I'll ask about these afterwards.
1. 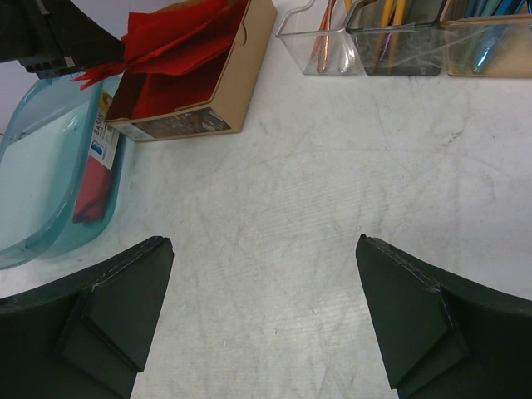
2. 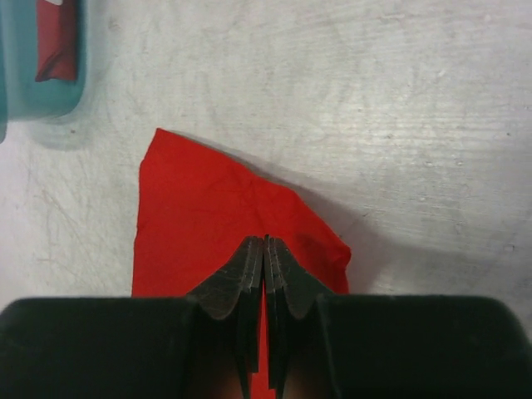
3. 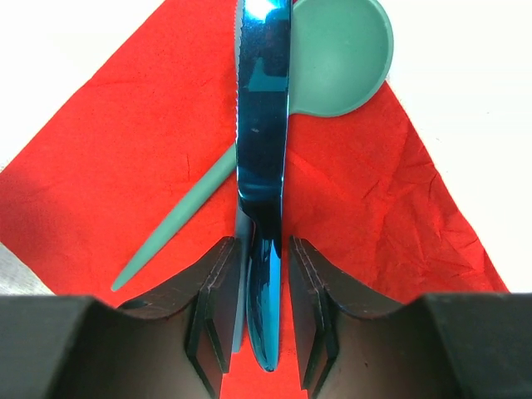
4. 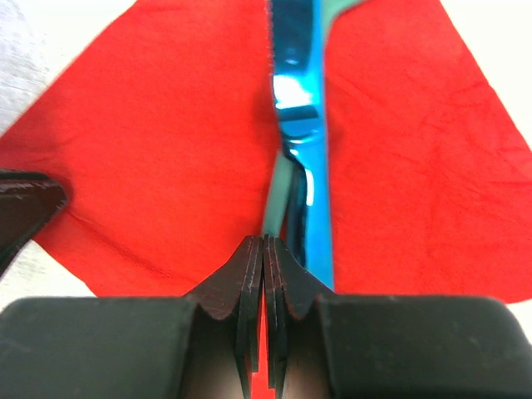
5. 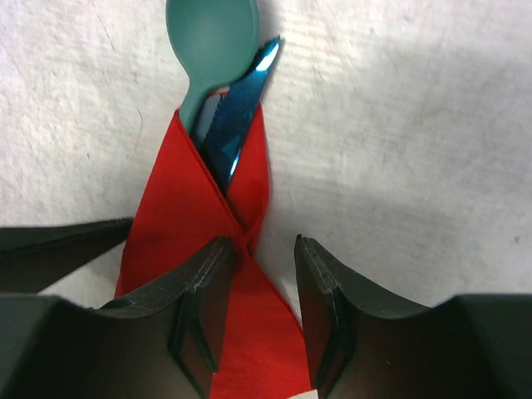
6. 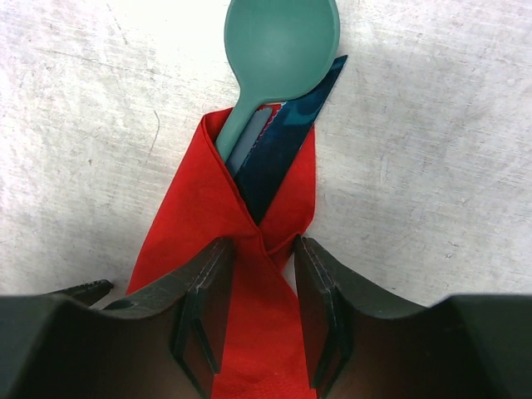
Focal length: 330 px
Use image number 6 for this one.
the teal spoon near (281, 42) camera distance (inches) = 4.7
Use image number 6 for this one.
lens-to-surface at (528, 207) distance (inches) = 5.1
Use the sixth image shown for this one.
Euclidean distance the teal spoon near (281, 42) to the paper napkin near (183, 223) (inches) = 3.4
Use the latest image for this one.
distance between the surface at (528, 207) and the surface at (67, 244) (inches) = 8.6
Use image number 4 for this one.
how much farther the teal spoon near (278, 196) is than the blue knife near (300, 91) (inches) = 1.0
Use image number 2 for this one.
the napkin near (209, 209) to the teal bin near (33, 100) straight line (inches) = 7.9
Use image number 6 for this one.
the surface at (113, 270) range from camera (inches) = 6.9
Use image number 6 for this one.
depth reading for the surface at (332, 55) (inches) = 4.7
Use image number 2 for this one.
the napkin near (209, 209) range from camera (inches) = 9.3
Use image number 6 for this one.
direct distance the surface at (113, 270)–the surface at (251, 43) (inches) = 5.3
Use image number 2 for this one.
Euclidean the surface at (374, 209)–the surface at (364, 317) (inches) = 5.6
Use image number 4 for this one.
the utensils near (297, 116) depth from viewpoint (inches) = 4.9
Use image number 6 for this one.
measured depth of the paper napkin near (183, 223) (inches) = 5.9
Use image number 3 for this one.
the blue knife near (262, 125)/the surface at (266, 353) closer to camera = blue knife near (262, 125)
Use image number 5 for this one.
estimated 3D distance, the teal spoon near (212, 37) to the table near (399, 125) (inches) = 3.2
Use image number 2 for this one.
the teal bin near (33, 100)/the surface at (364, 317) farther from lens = teal bin near (33, 100)
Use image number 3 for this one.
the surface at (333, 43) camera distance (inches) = 4.6
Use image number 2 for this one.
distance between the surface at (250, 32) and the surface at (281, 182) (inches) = 3.7
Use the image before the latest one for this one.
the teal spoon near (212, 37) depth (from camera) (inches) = 5.0
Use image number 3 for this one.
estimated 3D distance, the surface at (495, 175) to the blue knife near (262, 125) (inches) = 3.9
